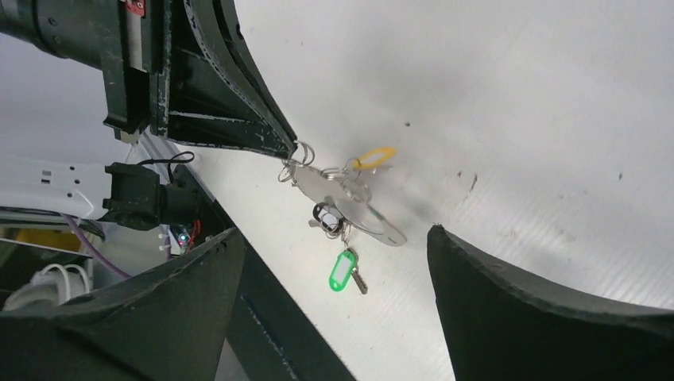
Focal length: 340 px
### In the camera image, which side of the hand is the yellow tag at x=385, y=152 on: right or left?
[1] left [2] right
2

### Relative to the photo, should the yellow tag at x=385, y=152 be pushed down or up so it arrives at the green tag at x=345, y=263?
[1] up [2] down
2

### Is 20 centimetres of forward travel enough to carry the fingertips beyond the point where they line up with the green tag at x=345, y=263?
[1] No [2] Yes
2

